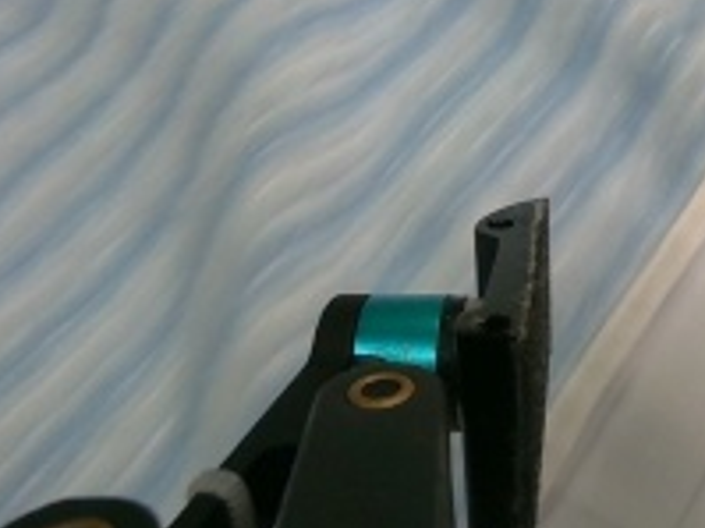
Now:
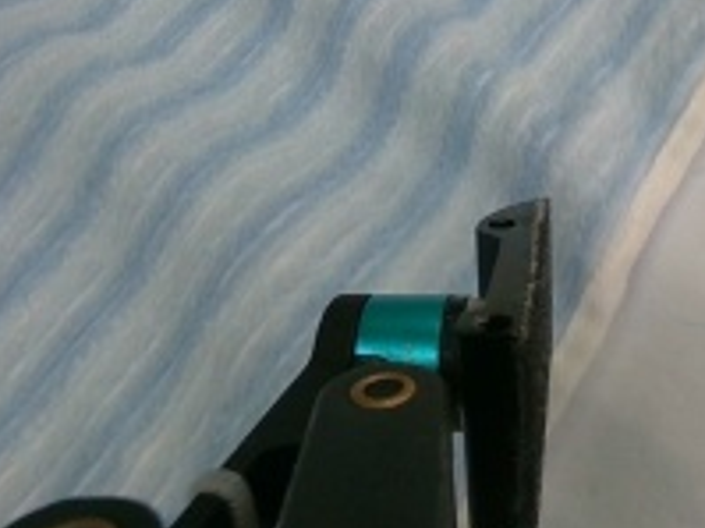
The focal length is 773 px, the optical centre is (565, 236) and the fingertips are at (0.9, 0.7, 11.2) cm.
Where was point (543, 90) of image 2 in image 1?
[667, 7]
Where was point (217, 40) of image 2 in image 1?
out of view
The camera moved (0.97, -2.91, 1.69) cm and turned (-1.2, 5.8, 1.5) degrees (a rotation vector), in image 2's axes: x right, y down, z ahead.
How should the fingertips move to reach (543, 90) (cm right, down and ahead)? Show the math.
In image 1: (667, 7)
Lens distortion: small
With the camera's turn undone = (667, 7) rotated by (1.2, -5.8, -1.5) degrees = (582, -10)
Disparity in y = -10 - 90 = -100 px
Pixels from centre = -10 - 236 = -246 px
Depth = (focal length × move down - pixels from centre × move ahead) / disparity = (773 × (-2.91) - (-246) × 1.69) / (-100) = (-2249.43 - (-415.74)) / (-100) = -1833.69 / (-100) = 18.3 cm
Right of the camera = (x - centre x) × depth / focal length = (543 - 565) × 18.3 / 773 = -0.5 cm
Down from the camera = (y - centre y) × depth / focal length = (90 - 236) × 18.3 / 773 = -3.5 cm
Offset = (right, down, depth) - fingertips = (-0.5, -3.5, 18.3) - (0.9, 0.7, 11.2) = (-1.4, -4.2, 7.1) cm
Between the fingers? no
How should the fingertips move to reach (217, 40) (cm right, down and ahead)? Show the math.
In image 1: out of view, so can't triangulate
Estimated depth ≈ 17.7 cm
Right of the camera = (x - centre x) × depth / focal length = (217 - 565) × 17.7 / 773 = -8.0 cm
Down from the camera = (y - centre y) × depth / focal length = (40 - 236) × 17.7 / 773 = -4.5 cm
Offset = (right, down, depth) - fingertips = (-8.0, -4.5, 17.7) - (0.9, 0.7, 11.2) = (-8.9, -5.2, 6.5) cm
Between the fingers? no
